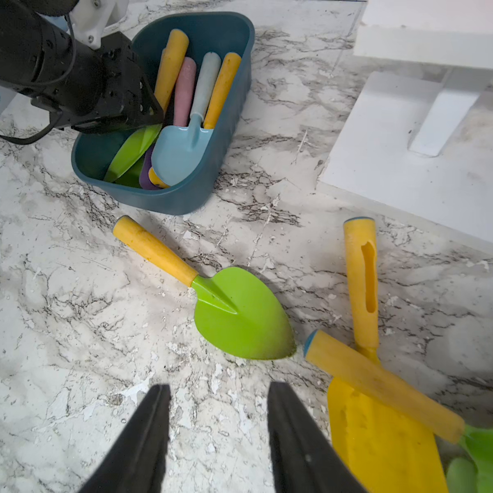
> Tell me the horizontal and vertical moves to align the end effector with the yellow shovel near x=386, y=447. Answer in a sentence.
Jog 12.5 cm to the right and 12.4 cm down.
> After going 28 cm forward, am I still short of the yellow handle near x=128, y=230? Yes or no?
no
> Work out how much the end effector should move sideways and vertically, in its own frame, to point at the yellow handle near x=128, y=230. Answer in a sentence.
In the tool frame, pointing the fingers straight at the yellow handle near x=128, y=230 calls for a shift of 8.8 cm to the left and 2.7 cm down.
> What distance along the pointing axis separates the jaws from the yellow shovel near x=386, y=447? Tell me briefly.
5.6 cm forward.
